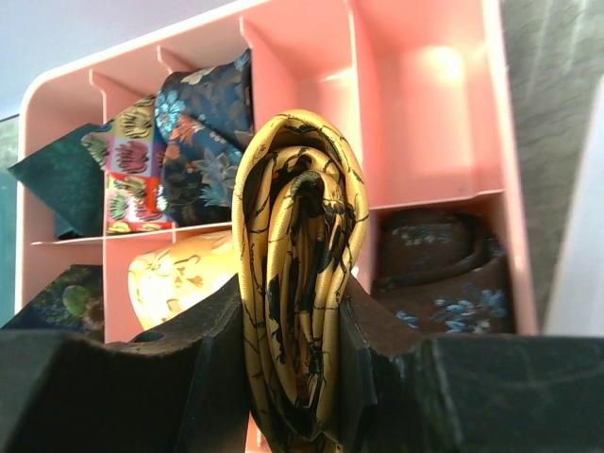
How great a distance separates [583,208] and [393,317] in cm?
17.3

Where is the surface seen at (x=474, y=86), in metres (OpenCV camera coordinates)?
(0.093, -0.078, 0.208)

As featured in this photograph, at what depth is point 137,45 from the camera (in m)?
0.224

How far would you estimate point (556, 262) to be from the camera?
203mm

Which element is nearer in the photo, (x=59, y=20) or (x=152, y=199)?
(x=152, y=199)

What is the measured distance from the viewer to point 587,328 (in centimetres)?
19.5

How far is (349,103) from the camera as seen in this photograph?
0.251m

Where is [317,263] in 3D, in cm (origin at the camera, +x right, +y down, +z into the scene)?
(0.2, 1.1, 10.2)

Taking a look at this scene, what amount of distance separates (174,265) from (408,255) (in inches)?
4.47

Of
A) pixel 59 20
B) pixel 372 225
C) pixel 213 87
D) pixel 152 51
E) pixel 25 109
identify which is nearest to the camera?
pixel 372 225

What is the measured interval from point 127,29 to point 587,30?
33.9 cm

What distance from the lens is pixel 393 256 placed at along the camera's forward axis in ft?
0.547

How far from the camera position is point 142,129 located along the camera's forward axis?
21.8 centimetres

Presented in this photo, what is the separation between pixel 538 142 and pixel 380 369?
218 millimetres

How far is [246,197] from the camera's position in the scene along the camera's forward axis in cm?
9.9

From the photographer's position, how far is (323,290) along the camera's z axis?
0.316 ft

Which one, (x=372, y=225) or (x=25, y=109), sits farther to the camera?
(x=25, y=109)

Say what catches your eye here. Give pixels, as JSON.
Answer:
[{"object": "yellow tie", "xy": [300, 283]}]
